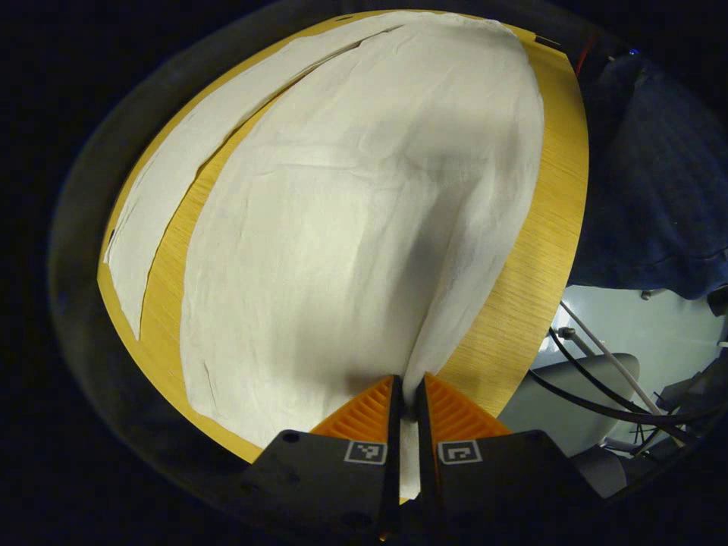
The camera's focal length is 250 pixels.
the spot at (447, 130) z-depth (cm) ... 12.8
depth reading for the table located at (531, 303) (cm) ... 11.1
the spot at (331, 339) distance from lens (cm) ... 13.2
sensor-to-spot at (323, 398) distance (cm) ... 13.2
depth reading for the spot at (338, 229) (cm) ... 13.8
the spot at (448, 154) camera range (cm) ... 12.7
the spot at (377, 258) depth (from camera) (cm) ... 12.9
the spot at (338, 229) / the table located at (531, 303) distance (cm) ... 12.2
